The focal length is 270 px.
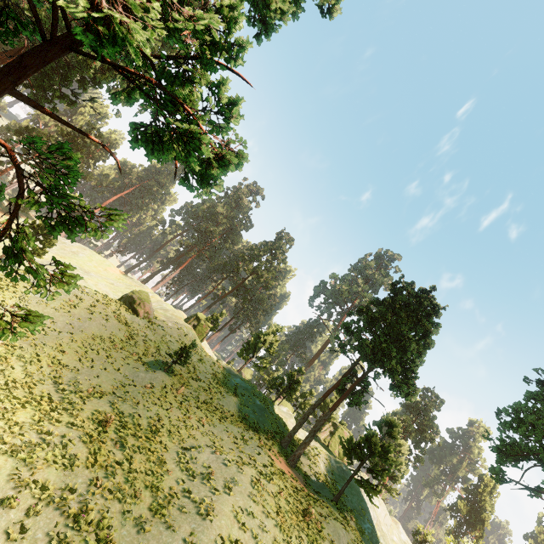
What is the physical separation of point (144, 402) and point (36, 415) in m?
6.95

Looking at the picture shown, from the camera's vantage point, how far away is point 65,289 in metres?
6.57

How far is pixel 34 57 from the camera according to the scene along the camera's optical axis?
5.85 meters

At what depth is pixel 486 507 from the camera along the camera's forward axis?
186 feet

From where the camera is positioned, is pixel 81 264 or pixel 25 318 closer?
pixel 25 318

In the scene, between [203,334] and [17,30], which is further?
[203,334]

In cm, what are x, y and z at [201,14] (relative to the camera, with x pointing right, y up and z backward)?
(-107, 394, -416)

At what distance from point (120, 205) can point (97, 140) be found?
82.7 metres

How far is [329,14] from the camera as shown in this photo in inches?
376

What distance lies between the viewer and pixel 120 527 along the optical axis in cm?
1068

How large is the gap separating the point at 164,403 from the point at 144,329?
40.7 feet

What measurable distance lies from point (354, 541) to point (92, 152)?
74.0m

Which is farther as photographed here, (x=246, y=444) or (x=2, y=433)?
(x=246, y=444)

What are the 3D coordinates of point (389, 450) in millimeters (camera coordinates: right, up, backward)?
(9867, -14925, -22797)

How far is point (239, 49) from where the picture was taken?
17.1ft

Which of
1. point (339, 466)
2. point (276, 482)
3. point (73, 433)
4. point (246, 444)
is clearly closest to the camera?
point (73, 433)

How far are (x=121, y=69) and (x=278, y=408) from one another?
4058cm

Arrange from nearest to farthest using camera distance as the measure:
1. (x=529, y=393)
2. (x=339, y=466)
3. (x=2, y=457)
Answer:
(x=2, y=457) → (x=529, y=393) → (x=339, y=466)

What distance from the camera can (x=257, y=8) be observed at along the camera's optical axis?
347 inches

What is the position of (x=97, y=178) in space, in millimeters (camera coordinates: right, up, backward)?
(-41782, 22467, -65062)

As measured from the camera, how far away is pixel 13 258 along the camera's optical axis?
572 cm

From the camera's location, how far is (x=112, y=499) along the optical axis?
11.4 meters

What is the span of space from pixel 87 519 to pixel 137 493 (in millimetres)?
2432
